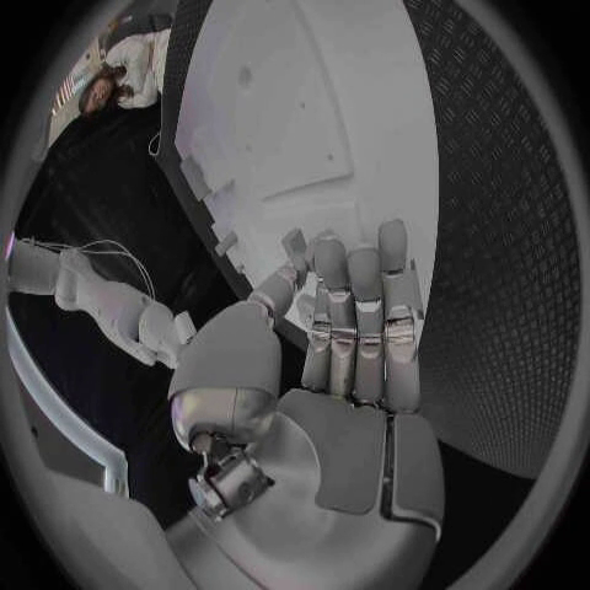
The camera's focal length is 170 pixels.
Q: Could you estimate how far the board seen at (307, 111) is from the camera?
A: That's 7.7 centimetres.
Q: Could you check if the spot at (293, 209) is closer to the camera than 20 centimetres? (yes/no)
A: Yes
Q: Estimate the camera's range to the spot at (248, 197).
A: The depth is 18.2 centimetres.
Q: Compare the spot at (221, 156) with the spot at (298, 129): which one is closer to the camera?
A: Looks like the spot at (298, 129).
